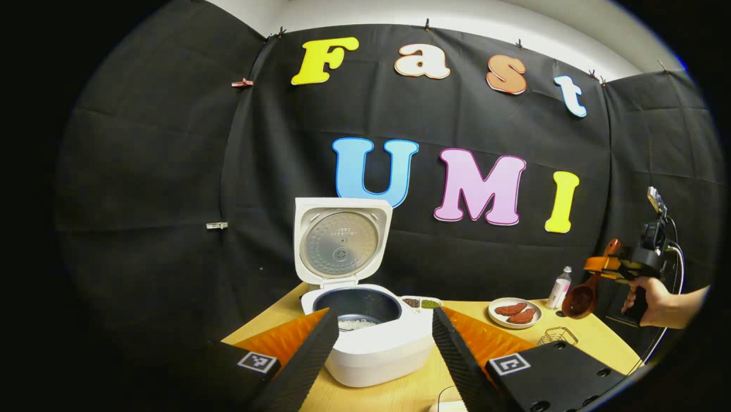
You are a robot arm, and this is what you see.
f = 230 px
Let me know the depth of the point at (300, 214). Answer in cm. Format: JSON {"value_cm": 45.6}
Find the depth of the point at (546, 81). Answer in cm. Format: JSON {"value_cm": 63.6}
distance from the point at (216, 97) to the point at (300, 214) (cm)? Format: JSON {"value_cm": 81.2}
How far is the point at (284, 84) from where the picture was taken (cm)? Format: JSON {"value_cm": 85.7}
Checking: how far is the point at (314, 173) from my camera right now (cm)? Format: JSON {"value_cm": 85.5}
